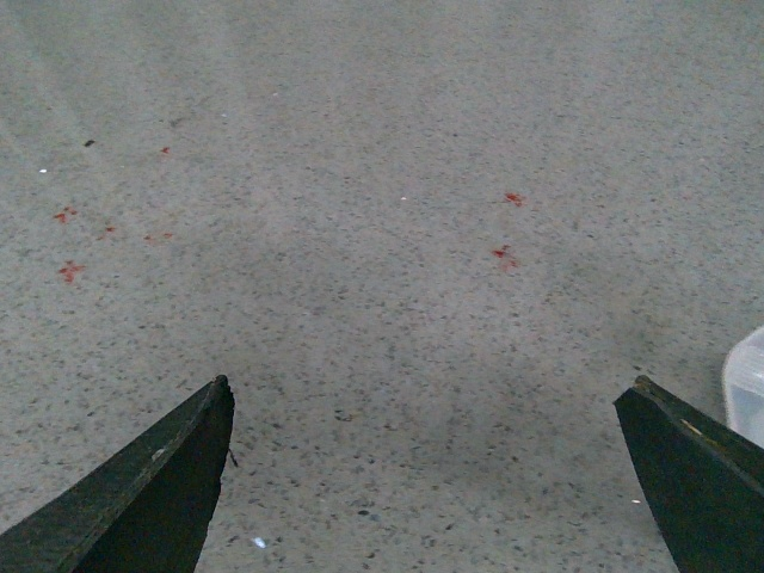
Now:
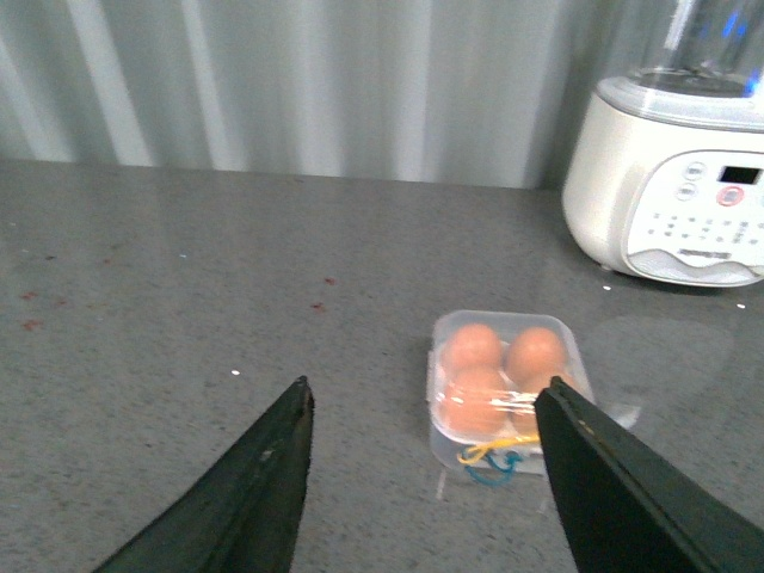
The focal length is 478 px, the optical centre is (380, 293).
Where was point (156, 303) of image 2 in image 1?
[246, 233]
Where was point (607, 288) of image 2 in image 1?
out of view
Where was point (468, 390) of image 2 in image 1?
out of view
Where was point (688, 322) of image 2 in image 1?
out of view
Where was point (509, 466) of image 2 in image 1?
out of view
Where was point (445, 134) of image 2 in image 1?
out of view
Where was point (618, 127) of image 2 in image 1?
out of view
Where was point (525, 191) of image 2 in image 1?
out of view
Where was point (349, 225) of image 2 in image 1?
[528, 85]
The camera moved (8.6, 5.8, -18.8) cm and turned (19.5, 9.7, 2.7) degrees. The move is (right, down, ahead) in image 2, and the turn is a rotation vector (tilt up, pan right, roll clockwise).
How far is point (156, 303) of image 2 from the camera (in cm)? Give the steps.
In image 1: (246, 233)
Lens distortion: small
With the camera's turn undone = (246, 233) rotated by (-19.5, -9.7, -2.7) degrees = (150, 409)
Disparity in y = 409 - 303 = 106 px
Pixels from centre = 409 - 293 = 116 px
Depth = (focal length * move down - pixels from centre * move ahead) / disparity = (478 * 5.8 - 116 * (-18.8)) / 106 = (2772.4 - (-2180.8)) / 106 = 4953.2 / 106 = 46.7 cm
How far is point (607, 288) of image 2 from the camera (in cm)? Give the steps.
In image 1: out of view, so can't triangulate
Estimated depth ~ 50.6 cm
